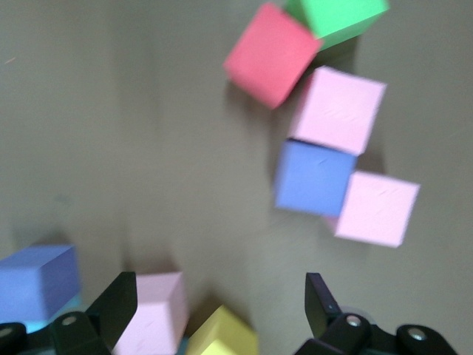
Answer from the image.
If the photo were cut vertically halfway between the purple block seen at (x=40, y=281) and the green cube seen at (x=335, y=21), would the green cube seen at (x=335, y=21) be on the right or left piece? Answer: right
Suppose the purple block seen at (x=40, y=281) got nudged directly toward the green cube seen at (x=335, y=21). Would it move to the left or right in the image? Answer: right
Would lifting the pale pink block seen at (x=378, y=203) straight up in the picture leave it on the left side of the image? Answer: no
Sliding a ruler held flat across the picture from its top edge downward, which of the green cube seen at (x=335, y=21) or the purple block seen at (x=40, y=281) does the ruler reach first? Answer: the green cube
